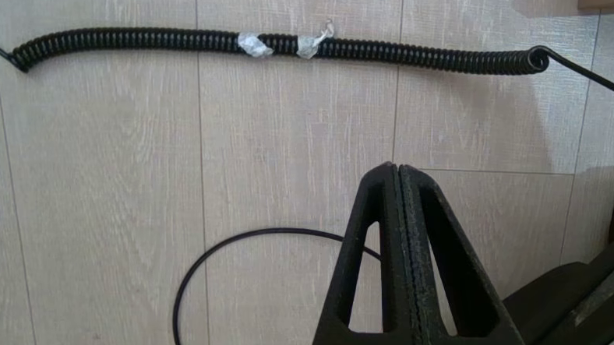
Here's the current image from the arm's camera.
What's the spatial distance between pixel (230, 321) and pixel (399, 29), in inches? Answer: 15.5
Looking at this photo, what's the depth of pixel (107, 119), in inches? Answer: 22.6
Which of these is closer to the viewer: pixel (230, 321) or pixel (580, 40)? Answer: pixel (580, 40)
How far away from the viewer does pixel (399, 29) sit, in inches? Answer: 20.8
Depth estimate for pixel (305, 205), please. Use inches. Answer: 22.9
How much distance separates the camera from pixel (179, 238), in inches? Answer: 23.7
How far is pixel (328, 82) from where the picture was taken, in inches? Answer: 21.5
